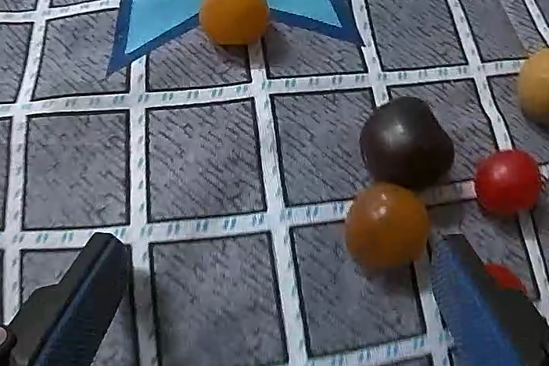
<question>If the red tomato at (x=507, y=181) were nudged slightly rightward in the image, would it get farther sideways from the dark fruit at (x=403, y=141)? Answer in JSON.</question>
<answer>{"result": "yes"}</answer>
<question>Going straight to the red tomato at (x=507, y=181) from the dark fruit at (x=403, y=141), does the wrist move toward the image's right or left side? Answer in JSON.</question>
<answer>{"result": "right"}</answer>
